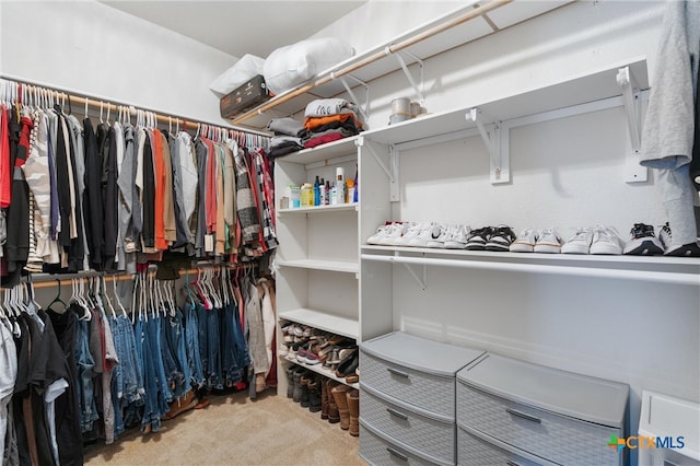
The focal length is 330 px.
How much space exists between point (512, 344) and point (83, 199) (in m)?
2.28

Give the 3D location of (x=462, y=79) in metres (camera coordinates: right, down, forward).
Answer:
(0.60, -0.82, 1.78)

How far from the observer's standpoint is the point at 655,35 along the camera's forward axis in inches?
49.9

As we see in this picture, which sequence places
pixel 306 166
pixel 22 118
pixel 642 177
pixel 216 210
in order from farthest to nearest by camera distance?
pixel 306 166, pixel 216 210, pixel 22 118, pixel 642 177

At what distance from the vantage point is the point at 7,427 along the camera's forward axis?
152 cm

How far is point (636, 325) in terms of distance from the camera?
1.30 meters

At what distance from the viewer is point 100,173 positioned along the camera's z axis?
1.78m

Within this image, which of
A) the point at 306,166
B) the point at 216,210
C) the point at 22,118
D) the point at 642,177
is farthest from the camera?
the point at 306,166

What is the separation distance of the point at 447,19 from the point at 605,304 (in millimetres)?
1418

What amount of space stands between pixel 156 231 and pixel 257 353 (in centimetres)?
112

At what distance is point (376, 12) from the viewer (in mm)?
2113

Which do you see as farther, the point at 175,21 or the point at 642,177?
the point at 175,21

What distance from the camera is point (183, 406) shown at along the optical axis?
2197 millimetres

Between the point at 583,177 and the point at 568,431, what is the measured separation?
988 mm

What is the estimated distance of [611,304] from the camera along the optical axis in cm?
135

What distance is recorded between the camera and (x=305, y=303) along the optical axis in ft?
8.60

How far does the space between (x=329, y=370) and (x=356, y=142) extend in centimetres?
140

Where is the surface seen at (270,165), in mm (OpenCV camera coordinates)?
(-593, -503, 2484)

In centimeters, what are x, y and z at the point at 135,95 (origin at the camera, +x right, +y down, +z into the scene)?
(-150, -96, 232)

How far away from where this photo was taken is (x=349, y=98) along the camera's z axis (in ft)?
7.70

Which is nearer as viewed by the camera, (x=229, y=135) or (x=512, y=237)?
(x=512, y=237)

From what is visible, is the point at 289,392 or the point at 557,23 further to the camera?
the point at 289,392

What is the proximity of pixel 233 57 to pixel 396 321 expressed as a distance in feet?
8.25
